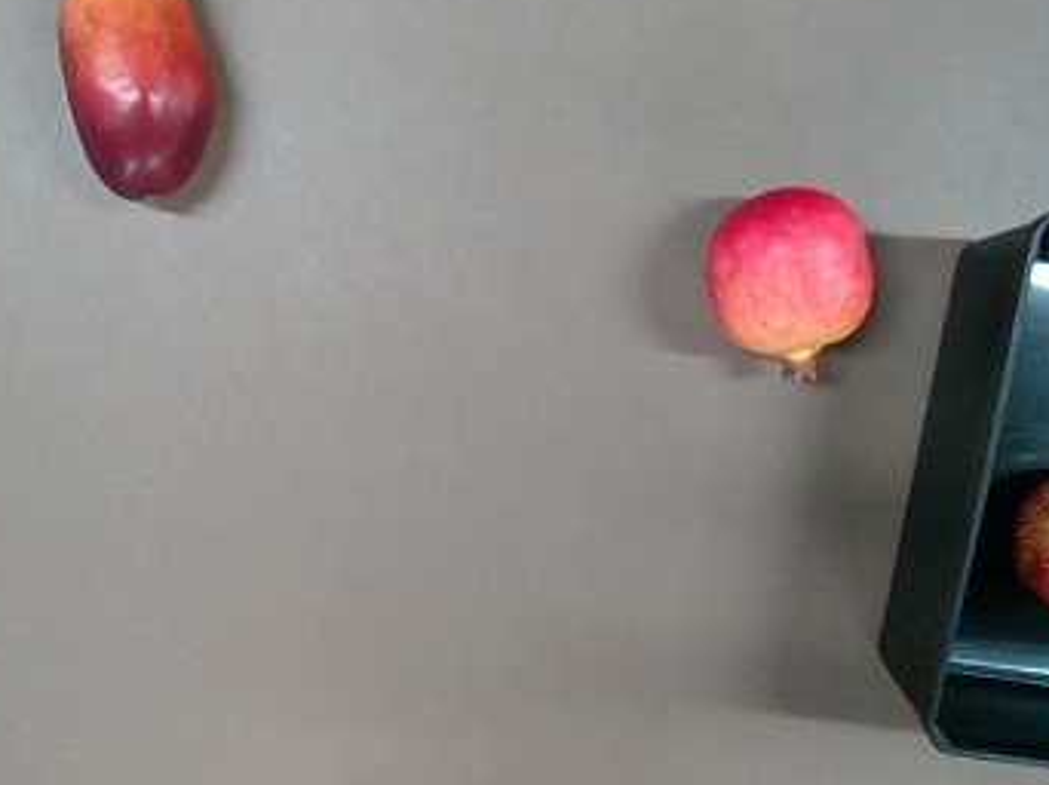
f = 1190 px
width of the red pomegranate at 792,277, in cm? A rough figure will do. roughly 8 cm
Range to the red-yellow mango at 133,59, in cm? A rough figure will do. The camera is 53 cm from the red-yellow mango at 133,59.
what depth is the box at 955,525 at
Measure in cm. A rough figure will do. That's 53 cm.
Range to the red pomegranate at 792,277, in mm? Roughly 522 mm.
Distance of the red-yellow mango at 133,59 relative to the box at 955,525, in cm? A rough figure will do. Estimated: 42 cm.
